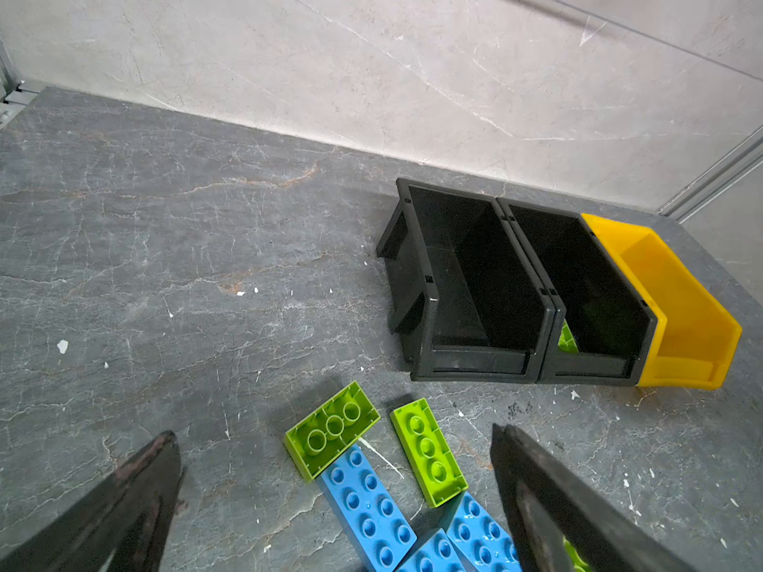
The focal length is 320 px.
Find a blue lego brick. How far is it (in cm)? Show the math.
Pixel: (374, 523)
Edge pixels: (343, 526), (390, 496)
Size in pixels = √((390 − 343)² + (526 − 496)²) = 56 px
Real size ≈ 3.4 cm
Depth = focal length × real size ÷ size in pixels = 320 × 3.4 ÷ 56 = 19.4 cm
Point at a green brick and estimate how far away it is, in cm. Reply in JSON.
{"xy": [434, 465], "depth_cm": 24.0}
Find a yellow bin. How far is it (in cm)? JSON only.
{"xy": [698, 332], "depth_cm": 35.8}
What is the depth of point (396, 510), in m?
0.208
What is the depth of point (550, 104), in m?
0.509
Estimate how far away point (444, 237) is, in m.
0.386
